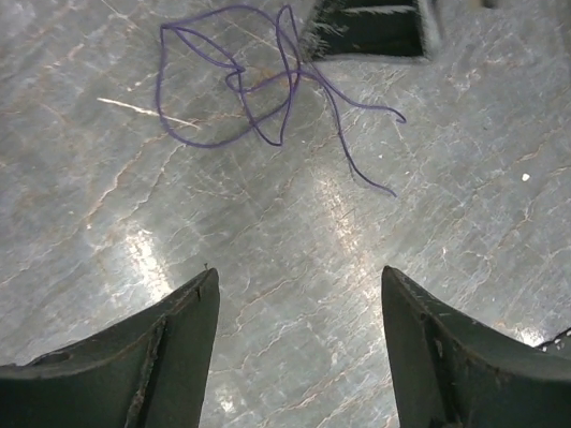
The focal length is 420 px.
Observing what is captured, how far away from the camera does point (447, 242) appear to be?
344 millimetres

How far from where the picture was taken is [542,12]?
0.348 m

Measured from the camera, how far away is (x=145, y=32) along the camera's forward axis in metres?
0.293

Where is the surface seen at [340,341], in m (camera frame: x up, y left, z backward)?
(-0.102, -0.044, -0.332)

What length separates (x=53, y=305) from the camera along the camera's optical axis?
29.3cm

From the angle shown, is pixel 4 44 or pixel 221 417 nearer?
pixel 4 44

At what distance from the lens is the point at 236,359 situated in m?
0.318

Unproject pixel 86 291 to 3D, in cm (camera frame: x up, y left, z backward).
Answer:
(-5.4, 13.8, -29.6)

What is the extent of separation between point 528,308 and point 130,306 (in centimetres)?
33.4

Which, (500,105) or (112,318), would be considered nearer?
(112,318)

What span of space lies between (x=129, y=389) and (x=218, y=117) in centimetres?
25.4

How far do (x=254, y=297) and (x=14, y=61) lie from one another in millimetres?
225

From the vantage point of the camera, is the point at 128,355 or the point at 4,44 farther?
the point at 4,44

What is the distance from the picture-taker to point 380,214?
0.332 meters

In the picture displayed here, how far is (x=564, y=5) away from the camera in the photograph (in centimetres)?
35.1

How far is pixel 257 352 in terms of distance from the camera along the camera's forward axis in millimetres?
320

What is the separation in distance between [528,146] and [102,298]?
0.362 metres
